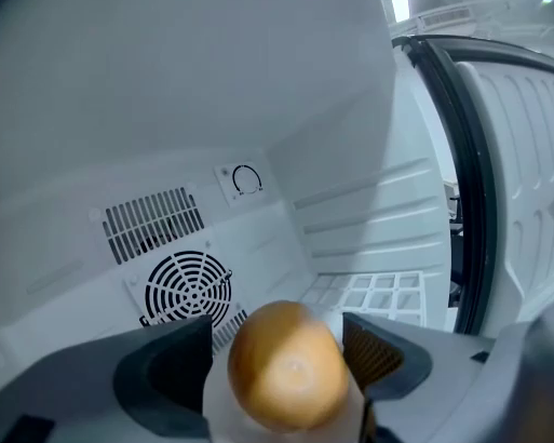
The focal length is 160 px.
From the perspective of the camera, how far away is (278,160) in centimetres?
23.6

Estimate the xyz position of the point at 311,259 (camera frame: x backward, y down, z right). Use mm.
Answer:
(-257, 63, 57)

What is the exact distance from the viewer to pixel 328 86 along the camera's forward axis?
0.13 meters

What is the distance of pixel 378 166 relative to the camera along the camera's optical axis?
160 mm

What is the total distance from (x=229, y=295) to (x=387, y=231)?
19.6cm

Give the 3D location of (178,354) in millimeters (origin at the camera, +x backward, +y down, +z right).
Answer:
(-60, 67, -51)

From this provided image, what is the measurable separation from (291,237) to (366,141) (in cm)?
16.5

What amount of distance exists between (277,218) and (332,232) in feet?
0.27

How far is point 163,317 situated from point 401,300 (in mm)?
226

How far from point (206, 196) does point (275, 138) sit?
0.391 feet

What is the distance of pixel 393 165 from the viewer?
0.15 m

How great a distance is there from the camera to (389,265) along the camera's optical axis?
18.2 centimetres

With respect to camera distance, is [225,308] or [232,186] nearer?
[225,308]

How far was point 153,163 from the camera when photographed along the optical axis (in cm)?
13.4

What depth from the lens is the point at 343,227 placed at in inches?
8.21

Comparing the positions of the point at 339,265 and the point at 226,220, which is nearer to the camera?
the point at 226,220

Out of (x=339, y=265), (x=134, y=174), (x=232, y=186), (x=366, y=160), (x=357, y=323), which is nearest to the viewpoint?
(x=357, y=323)

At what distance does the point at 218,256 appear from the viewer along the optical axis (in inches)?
6.40

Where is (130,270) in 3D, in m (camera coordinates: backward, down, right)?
(-0.102, 0.037, -0.119)

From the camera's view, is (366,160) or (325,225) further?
(325,225)

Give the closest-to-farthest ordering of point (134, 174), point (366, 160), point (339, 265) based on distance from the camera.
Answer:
point (134, 174), point (366, 160), point (339, 265)

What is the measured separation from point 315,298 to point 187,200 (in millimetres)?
194

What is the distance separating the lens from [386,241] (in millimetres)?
178
